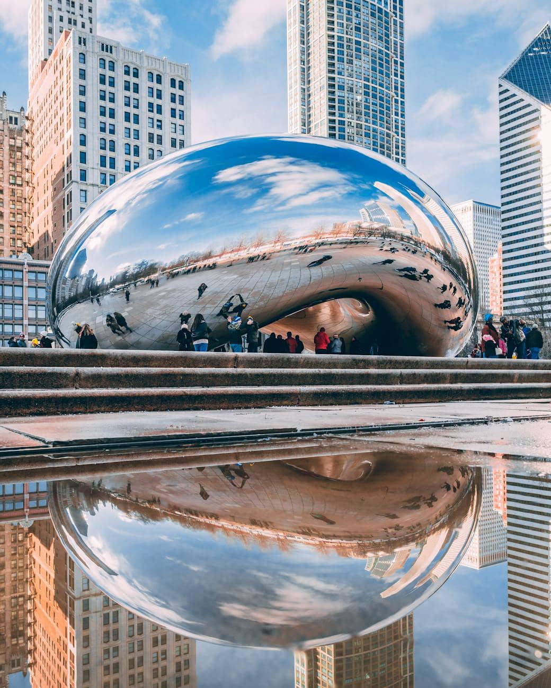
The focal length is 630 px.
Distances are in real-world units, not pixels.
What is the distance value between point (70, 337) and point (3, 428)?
8.15 meters

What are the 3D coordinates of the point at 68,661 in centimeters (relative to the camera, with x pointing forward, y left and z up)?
(127, 42, -65)

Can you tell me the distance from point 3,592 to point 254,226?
32.7ft

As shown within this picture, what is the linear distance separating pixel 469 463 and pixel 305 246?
8.51 metres

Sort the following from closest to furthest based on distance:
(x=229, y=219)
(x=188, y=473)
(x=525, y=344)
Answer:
(x=188, y=473) < (x=229, y=219) < (x=525, y=344)

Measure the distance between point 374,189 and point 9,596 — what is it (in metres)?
11.4

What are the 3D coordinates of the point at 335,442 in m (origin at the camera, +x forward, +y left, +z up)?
(4.29, -0.41, -0.67)

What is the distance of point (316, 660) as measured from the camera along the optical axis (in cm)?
120

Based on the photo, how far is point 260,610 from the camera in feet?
4.56

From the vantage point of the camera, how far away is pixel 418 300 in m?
12.9

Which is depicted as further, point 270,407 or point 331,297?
point 331,297

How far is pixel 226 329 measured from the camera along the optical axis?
11867 millimetres

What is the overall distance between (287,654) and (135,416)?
198 inches

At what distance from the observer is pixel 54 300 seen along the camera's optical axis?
41.5 ft

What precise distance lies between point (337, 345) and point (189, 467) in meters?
10.3

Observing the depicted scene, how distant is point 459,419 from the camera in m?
5.78

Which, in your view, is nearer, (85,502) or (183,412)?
(85,502)

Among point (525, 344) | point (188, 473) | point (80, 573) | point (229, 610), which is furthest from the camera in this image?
point (525, 344)

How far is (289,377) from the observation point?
29.6 feet

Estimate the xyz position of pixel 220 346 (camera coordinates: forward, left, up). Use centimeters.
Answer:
(1227, 108, -5)

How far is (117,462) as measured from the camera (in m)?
3.44

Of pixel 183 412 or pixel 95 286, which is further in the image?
pixel 95 286

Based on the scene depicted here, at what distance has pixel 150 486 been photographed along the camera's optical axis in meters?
2.77
